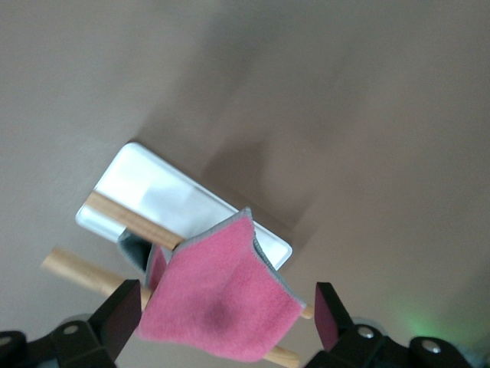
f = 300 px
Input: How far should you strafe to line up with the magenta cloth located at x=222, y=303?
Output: 11 mm left or so.
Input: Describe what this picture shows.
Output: A pink cloth with grey edging hangs over light wooden rods above a white rectangular tray, with the two dark gripper fingers visible at the bottom.
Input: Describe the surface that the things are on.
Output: A plain, smooth grey-brown surface
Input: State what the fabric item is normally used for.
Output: A cloth like this is normally used for wiping and cleaning.
